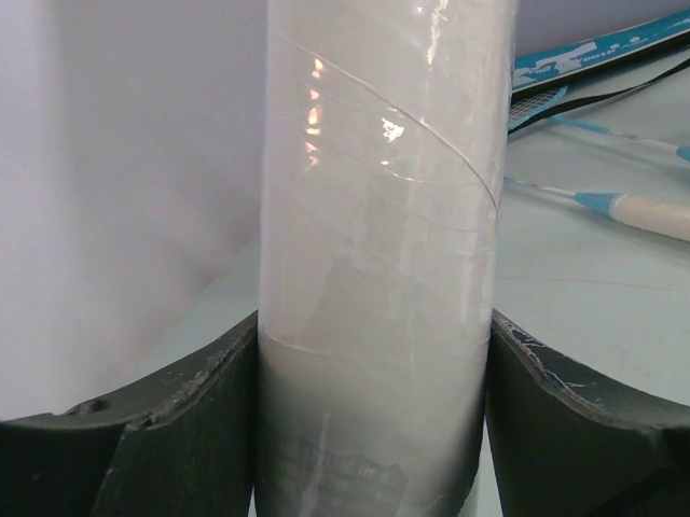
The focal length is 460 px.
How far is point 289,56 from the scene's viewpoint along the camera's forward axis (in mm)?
95

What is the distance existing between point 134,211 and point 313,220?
657 mm

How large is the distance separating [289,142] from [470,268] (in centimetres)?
4.7

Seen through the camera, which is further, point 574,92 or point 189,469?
point 574,92

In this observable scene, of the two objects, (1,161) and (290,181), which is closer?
(290,181)

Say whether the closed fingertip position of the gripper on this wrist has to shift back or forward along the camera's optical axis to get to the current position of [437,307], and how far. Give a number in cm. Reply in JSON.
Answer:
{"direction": "back", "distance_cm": 5.3}

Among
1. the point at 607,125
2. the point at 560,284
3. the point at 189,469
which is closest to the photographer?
the point at 189,469

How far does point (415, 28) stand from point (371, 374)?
0.069 metres

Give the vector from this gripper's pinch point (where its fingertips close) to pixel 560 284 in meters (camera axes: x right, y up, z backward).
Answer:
(0.169, -0.004, -0.224)

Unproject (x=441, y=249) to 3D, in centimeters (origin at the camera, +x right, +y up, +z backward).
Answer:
(2.0, 0.2, -9.4)

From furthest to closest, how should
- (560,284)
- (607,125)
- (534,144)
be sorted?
(534,144) > (607,125) > (560,284)

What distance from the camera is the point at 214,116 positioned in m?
0.759

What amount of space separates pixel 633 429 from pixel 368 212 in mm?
58

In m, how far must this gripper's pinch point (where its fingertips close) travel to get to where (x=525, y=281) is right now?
0.288

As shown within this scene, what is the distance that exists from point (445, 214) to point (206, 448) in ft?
0.209

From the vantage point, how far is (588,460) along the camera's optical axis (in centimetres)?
6.3

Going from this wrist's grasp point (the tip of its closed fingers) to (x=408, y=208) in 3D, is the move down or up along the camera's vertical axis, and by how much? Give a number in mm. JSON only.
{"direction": "up", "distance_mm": 28}

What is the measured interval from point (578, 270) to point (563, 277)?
0.044ft

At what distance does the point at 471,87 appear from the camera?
9.2 cm

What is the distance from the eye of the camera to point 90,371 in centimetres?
64.7

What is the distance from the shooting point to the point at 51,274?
2.017 feet

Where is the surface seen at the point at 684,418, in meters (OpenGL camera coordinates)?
(0.045, -0.022, -0.058)

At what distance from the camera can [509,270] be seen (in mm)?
416

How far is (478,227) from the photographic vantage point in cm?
9.8

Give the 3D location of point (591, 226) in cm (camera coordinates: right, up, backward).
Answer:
(22.4, 2.9, -40.2)

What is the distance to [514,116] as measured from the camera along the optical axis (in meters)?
0.596

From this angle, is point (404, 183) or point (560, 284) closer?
point (404, 183)
